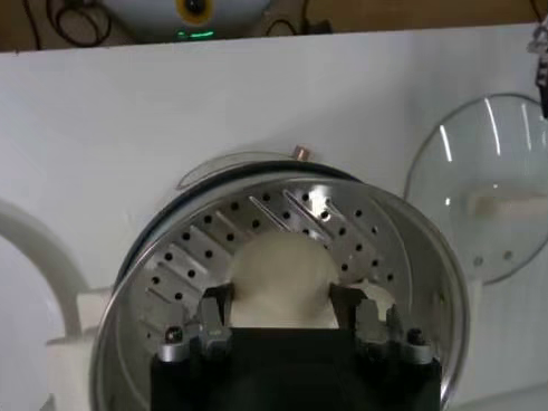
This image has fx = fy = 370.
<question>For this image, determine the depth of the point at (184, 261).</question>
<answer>12.0 in</answer>
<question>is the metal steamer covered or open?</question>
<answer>it's open, with no lid on it.</answer>
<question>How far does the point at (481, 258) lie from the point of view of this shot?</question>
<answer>22.2 in</answer>
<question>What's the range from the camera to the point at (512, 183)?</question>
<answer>21.6 in</answer>
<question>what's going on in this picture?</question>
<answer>a black gripper is holding a pale, rounded bun-like item over a metal steamer with holes in it, on a white table with a clear lid off to the right.</answer>
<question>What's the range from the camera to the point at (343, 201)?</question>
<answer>12.9 in</answer>
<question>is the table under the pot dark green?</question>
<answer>no, it's white</answer>
